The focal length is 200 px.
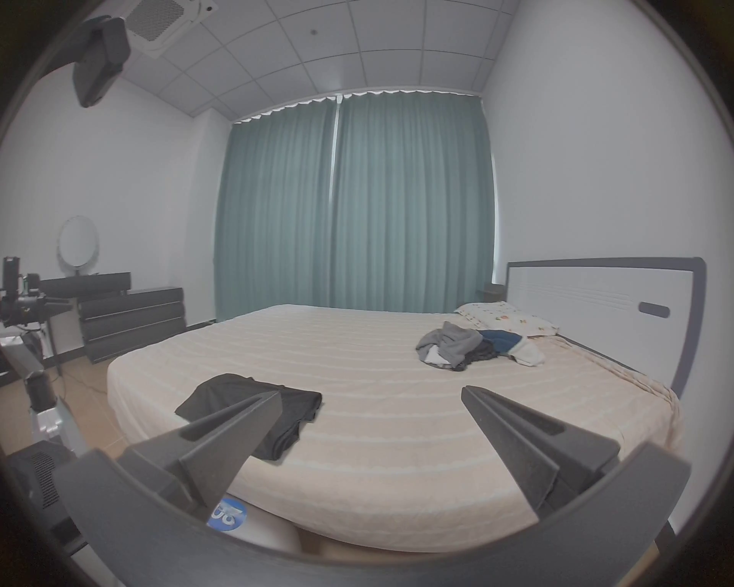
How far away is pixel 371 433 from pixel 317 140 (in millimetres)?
2590

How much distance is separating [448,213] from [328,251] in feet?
4.119

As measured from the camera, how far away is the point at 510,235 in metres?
1.460

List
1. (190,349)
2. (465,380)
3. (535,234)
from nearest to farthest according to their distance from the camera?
(465,380) < (190,349) < (535,234)

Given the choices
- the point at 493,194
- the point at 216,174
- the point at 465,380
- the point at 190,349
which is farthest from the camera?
the point at 216,174

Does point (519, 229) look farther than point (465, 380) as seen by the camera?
Yes

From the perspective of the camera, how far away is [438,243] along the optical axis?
6.021 feet

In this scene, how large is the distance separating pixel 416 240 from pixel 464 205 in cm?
61.5

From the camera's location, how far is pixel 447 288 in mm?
1888

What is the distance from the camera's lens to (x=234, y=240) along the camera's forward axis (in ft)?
7.029

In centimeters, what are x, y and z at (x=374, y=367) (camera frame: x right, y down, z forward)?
(2.9, 25.7, 67.0)

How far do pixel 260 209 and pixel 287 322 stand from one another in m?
1.634

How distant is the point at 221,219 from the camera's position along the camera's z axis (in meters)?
2.144

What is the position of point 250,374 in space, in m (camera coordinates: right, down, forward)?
(-0.372, 0.258, 0.554)

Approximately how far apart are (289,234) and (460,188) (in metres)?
1.845

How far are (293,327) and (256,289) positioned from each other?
1410 mm

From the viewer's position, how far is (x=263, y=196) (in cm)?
203.2

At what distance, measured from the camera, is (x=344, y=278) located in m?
2.003

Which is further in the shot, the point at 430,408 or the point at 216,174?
the point at 216,174

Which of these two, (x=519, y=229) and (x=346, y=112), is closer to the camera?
(x=519, y=229)

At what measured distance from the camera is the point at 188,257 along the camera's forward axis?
1.823m

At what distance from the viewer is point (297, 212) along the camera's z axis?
1.992m

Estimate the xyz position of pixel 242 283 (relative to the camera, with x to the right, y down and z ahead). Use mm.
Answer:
(-1519, -130, 2184)
